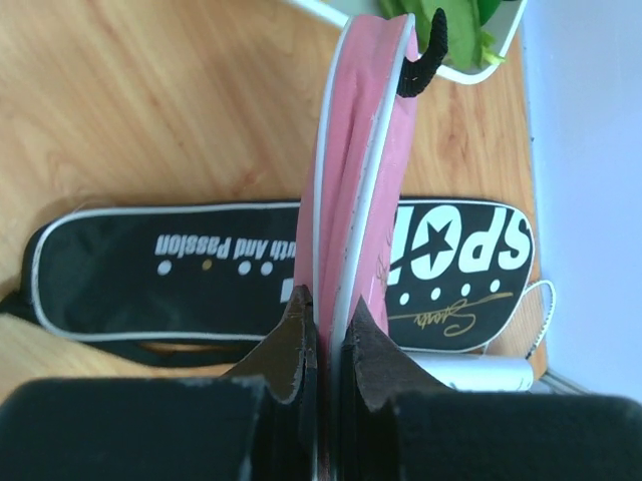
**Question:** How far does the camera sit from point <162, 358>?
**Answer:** The camera is 40.3 centimeters from point <162, 358>.

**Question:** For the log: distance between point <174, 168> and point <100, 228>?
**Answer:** It comes to 7.5 centimeters.

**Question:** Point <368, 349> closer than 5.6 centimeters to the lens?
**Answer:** No.

